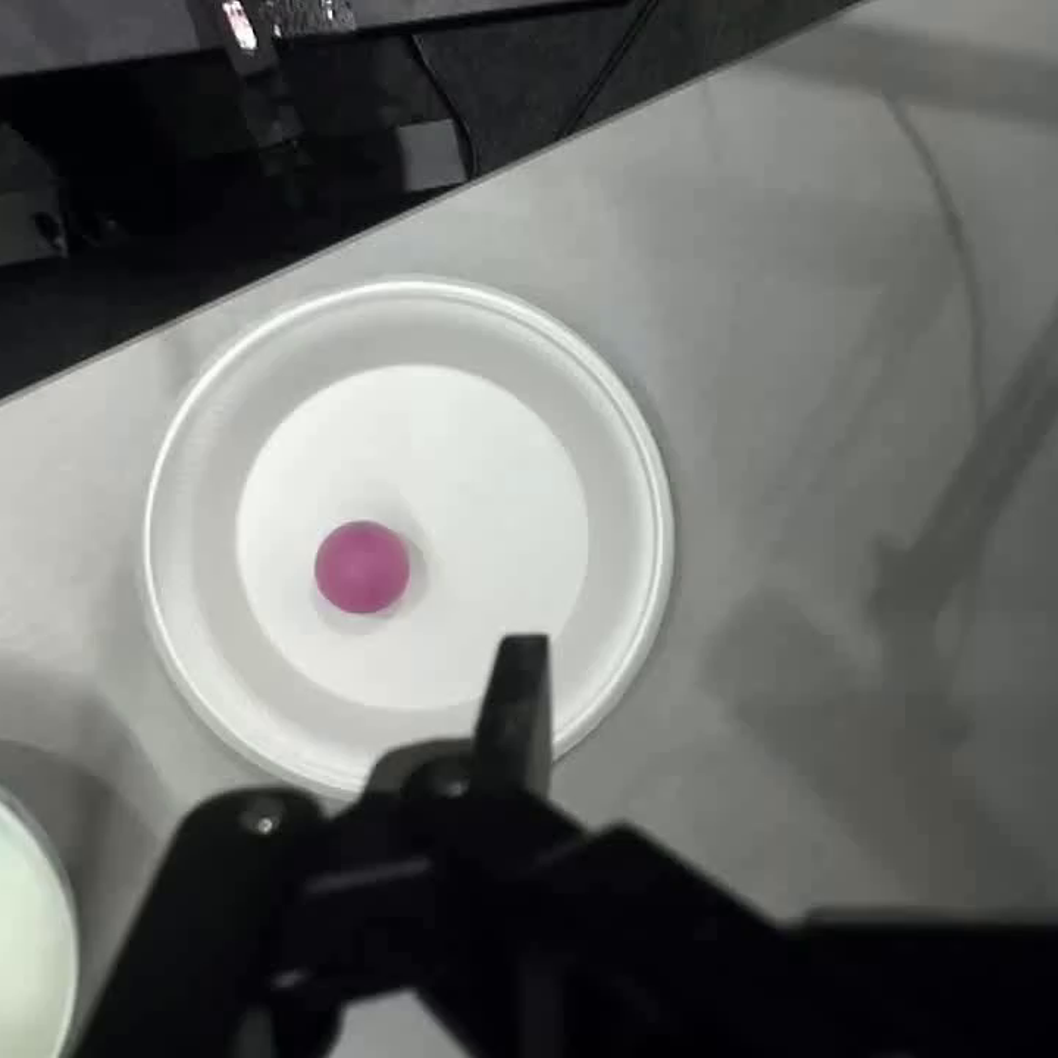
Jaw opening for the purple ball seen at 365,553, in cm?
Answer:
Looks like 3.8 centimetres.
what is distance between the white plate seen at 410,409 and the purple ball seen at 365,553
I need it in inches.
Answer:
Around 2.8 inches.
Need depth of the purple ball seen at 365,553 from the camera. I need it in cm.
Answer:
44.0 centimetres from the camera.
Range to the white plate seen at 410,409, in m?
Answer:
It's roughly 0.470 metres from the lens.
